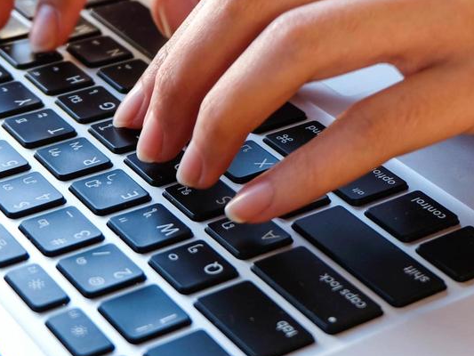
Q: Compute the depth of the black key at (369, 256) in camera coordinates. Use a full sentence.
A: From the look of it, the black key at (369, 256) is 432 mm from the camera.
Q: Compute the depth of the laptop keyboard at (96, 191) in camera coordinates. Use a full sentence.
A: From the look of it, the laptop keyboard at (96, 191) is 457 mm from the camera.
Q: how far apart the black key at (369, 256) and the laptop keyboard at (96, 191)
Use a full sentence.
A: In the real scene, the black key at (369, 256) and the laptop keyboard at (96, 191) are separated by 81 mm, point to point.
